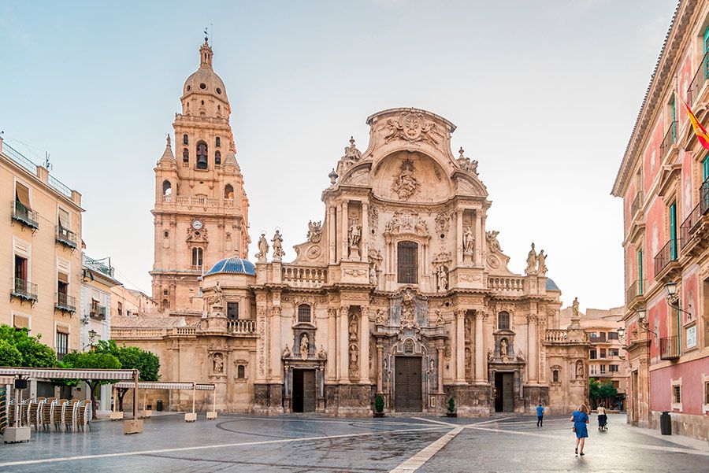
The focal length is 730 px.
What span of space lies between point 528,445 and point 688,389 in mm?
5757

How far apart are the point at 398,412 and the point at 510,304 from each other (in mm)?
11232

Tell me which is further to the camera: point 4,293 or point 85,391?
point 85,391

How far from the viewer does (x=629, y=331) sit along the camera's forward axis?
39906 millimetres

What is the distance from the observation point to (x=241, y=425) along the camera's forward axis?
35469 mm

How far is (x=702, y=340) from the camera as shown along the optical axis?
2309 centimetres

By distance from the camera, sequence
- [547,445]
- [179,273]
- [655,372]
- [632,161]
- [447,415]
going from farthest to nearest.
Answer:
[179,273], [447,415], [632,161], [655,372], [547,445]

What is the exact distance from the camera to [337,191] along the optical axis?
165 feet

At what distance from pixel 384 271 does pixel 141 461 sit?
33606 mm

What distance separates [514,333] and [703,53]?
31362 millimetres

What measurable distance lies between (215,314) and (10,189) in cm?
1868

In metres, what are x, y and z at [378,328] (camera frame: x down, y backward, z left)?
(6.30, -49.78, -1.64)

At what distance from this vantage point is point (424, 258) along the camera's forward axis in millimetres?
52062

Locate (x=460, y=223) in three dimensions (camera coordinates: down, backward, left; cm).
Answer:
(-88, -5081, -740)

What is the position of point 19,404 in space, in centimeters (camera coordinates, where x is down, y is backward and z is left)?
(590, -2561, 1179)

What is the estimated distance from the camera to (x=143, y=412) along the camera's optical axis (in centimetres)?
4259

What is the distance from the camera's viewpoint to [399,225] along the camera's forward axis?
51750 mm

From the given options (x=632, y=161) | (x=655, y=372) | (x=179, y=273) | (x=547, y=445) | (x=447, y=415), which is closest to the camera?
(x=547, y=445)

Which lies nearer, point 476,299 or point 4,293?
point 4,293

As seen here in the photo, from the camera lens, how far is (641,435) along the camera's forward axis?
2927 centimetres

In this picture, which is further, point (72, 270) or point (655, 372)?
point (72, 270)

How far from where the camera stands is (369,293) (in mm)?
49312

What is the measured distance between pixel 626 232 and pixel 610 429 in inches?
473
